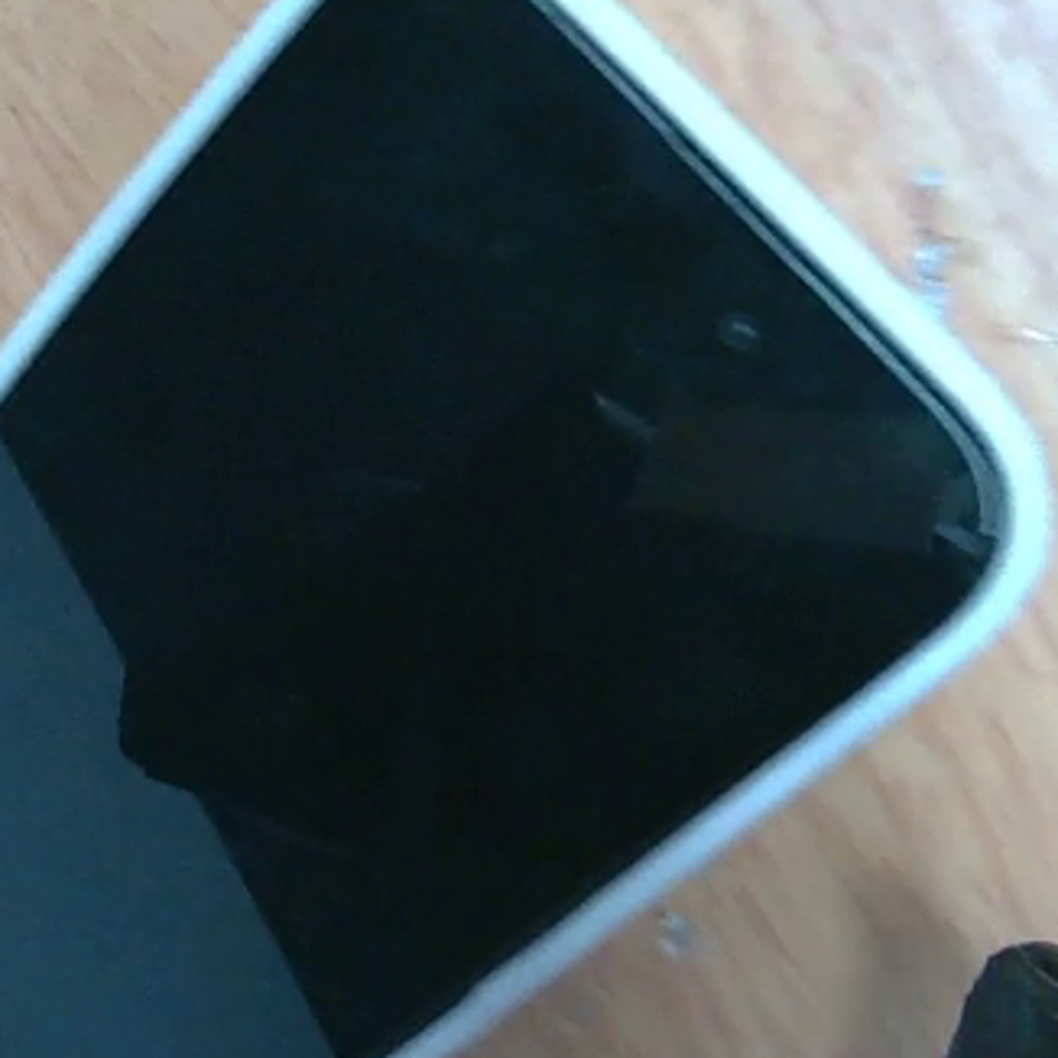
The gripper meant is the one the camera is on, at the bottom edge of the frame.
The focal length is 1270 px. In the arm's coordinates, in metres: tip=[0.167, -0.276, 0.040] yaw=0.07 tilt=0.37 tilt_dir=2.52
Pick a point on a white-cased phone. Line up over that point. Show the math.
White-cased phone: pixel (329, 608)
Spot straight below the gripper: (448, 854)
Offset right in the picture ~ -0.012 m
Offset up in the picture ~ 0.024 m
Picture right, in the arm's axes = (cos(yaw), sin(yaw)) = (cos(0.07), sin(0.07)) = (0.998, 0.070)
Picture up, in the arm's axes = (-sin(yaw), cos(yaw)) = (-0.070, 0.998)
Move = offset right * picture right + offset up * picture up = -0.012 * (0.998, 0.070) + 0.024 * (-0.070, 0.998) = (-0.014, 0.023) m
Target = tip + move = (0.167, -0.276) + (-0.014, 0.023) = (0.153, -0.253) m
Distance to move = sqrt((-0.014)**2 + 0.023**2) = 0.027 m
Lined up already (within 0.02 m)? 0.027 >= 0.02, so no
